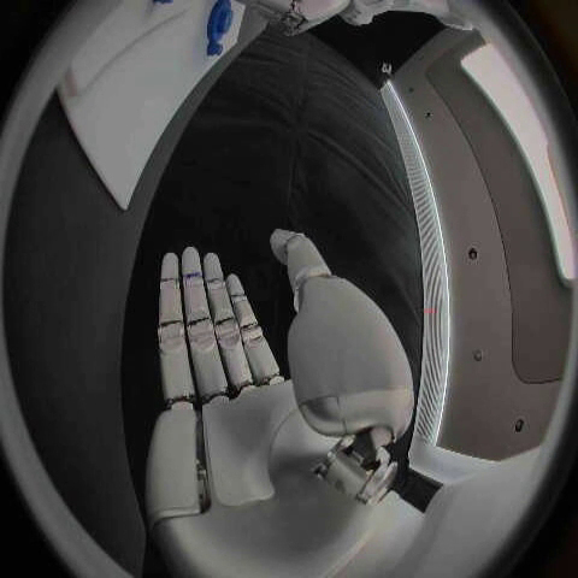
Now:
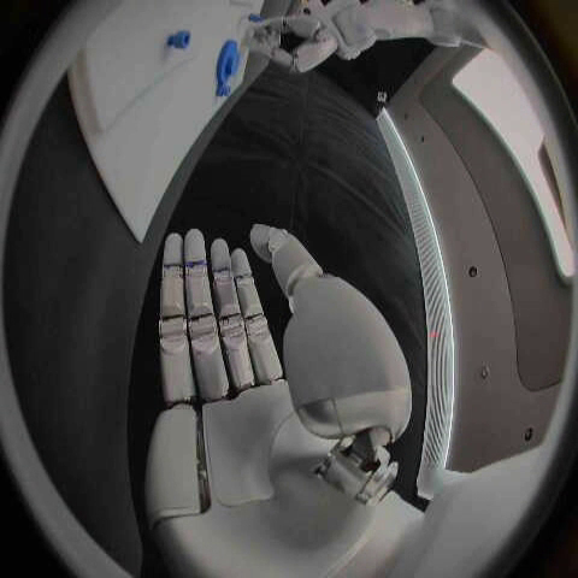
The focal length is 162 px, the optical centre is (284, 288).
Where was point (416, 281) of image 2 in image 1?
[415, 257]
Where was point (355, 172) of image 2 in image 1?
[357, 141]
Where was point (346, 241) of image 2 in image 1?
[345, 211]
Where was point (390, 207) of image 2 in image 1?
[392, 180]
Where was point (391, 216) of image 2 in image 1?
[392, 189]
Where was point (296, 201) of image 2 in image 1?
[294, 168]
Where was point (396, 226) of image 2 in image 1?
[397, 200]
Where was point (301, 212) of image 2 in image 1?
[299, 180]
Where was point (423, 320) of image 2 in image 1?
[420, 298]
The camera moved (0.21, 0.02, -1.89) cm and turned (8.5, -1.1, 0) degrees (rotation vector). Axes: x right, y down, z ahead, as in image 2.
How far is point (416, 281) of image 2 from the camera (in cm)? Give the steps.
In image 1: (415, 257)
Lens distortion: too large to triangulate
Depth ≈ 117.9 cm
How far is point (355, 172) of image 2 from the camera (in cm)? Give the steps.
In image 1: (357, 141)
Lens distortion: too large to triangulate
Depth ≈ 115.5 cm
